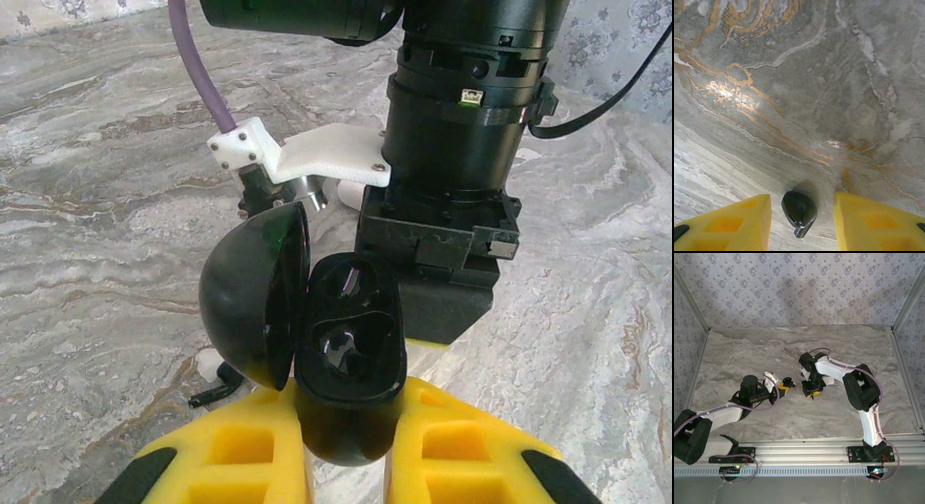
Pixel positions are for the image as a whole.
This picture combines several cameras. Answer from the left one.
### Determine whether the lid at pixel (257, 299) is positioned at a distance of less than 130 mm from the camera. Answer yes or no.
Yes

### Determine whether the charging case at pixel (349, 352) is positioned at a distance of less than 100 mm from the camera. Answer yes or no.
Yes

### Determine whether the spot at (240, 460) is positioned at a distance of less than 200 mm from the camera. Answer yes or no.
Yes

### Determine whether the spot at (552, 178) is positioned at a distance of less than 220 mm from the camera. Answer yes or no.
No

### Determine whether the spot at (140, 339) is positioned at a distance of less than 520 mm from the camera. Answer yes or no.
Yes

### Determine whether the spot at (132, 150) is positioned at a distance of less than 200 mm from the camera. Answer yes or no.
No

